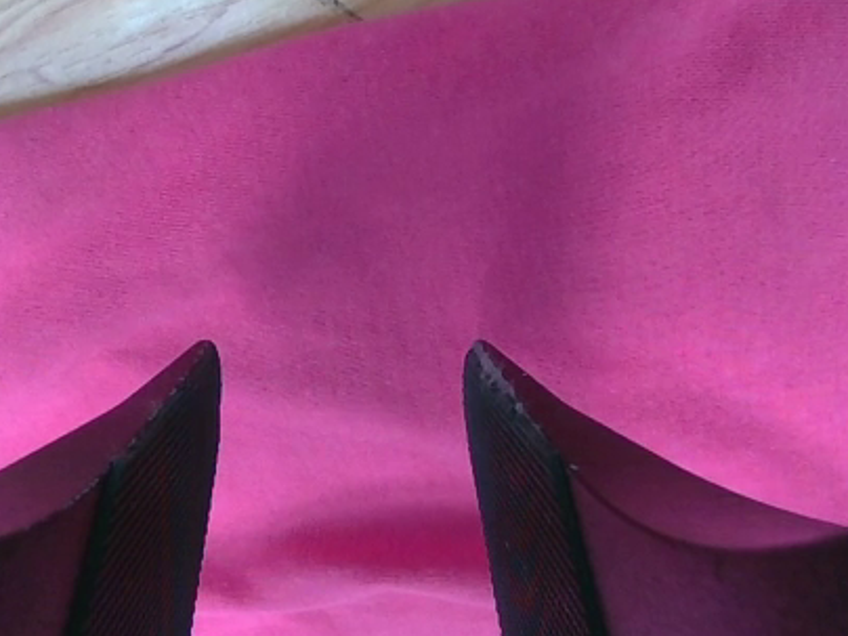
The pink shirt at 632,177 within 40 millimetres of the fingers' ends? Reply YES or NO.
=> NO
